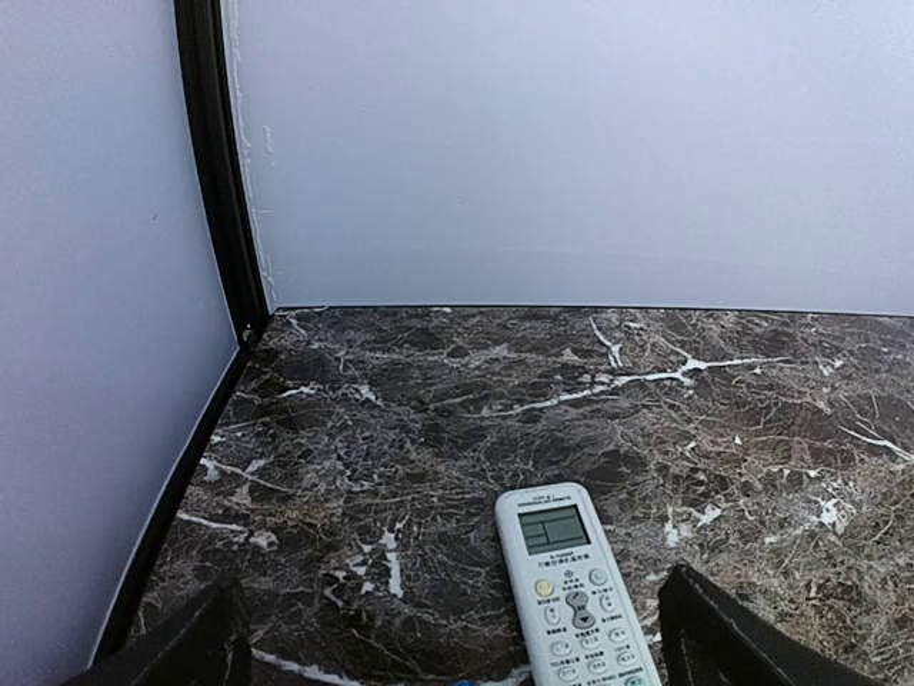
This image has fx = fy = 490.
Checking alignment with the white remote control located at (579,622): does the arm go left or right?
I'd say right.
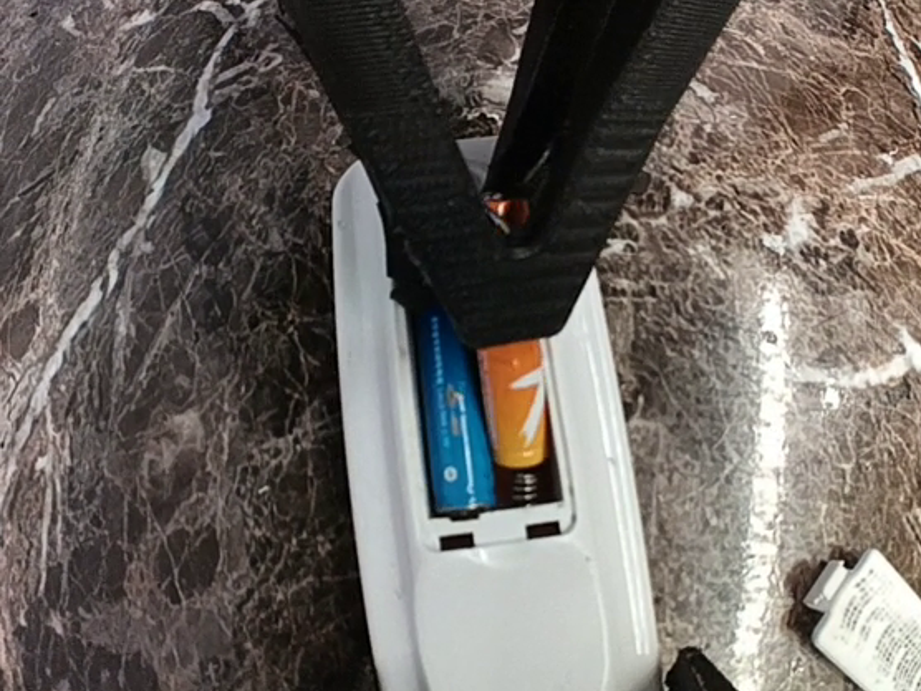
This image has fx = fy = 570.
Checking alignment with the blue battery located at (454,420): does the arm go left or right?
I'd say left.
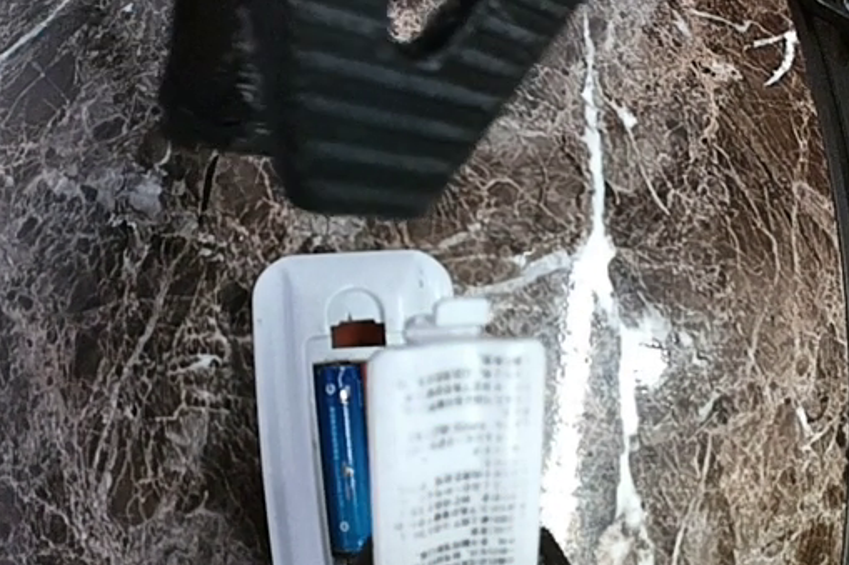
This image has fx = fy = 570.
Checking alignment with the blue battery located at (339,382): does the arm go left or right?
I'd say left.
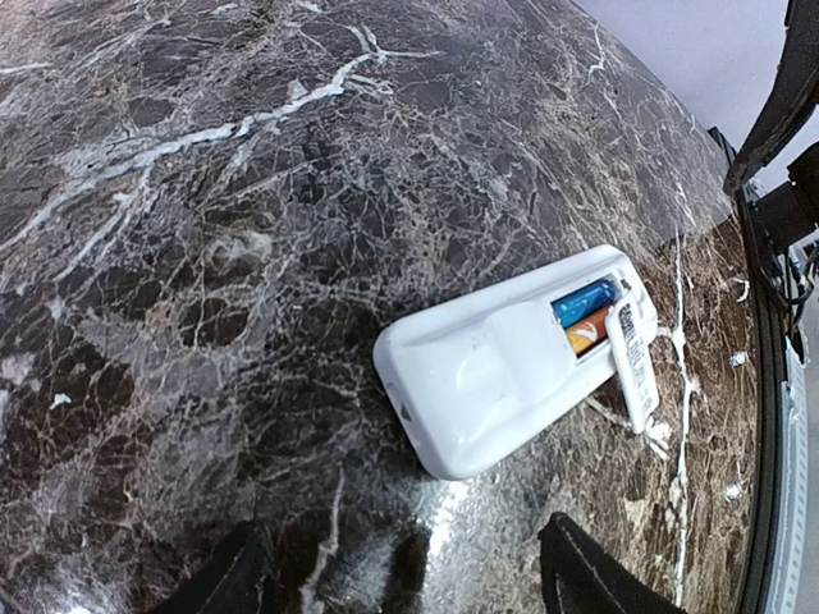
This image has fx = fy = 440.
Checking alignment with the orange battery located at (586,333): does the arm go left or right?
I'd say right.
